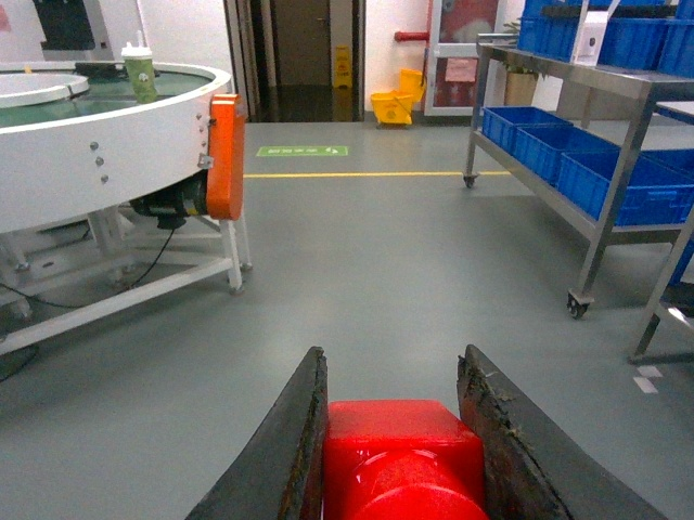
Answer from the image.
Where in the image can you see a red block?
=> 401,456
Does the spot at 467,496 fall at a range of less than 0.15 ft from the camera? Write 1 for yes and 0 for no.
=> 0
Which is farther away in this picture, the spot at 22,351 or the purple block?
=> I can't see the purple block here.
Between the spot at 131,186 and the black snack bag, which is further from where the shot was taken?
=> I don't see a black snack bag.
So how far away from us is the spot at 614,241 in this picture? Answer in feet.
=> Looks like 5.2 ft.
